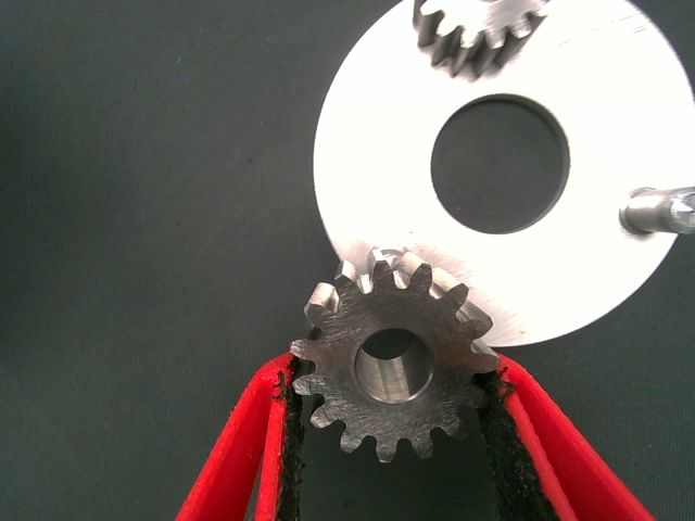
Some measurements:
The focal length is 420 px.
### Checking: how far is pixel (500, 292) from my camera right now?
about 0.157 meters

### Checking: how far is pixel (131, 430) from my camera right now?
about 0.186 meters

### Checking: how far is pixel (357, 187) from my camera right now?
about 0.156 meters

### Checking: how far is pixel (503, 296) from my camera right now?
about 0.157 meters

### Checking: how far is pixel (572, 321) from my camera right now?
about 0.156 meters

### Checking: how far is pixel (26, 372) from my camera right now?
about 0.187 meters

